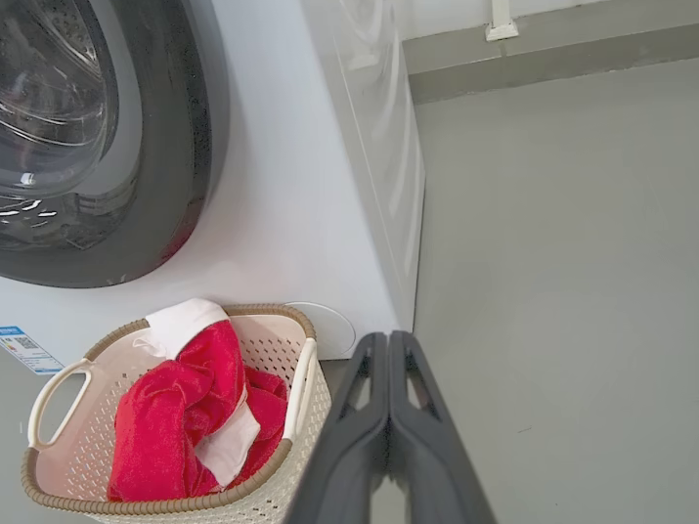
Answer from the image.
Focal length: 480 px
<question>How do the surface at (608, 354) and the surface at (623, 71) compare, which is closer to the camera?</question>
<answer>The surface at (608, 354)</answer>
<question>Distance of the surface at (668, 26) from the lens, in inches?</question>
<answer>37.8 inches</answer>
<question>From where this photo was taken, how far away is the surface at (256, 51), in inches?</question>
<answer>14.3 inches</answer>
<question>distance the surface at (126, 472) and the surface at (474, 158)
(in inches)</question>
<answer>29.6 inches</answer>
